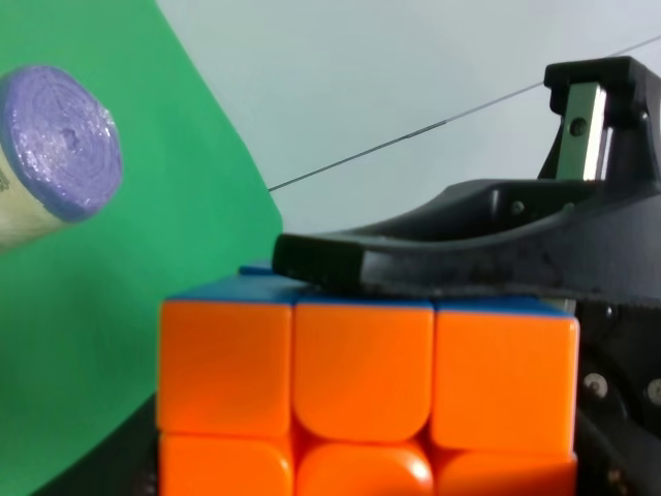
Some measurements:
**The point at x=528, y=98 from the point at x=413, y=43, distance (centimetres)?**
13.5

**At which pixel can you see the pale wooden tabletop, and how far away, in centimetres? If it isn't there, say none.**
none

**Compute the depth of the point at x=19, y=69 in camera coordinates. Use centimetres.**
24.0

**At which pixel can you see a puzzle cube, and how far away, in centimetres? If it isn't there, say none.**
x=360, y=397, 7.7 cm

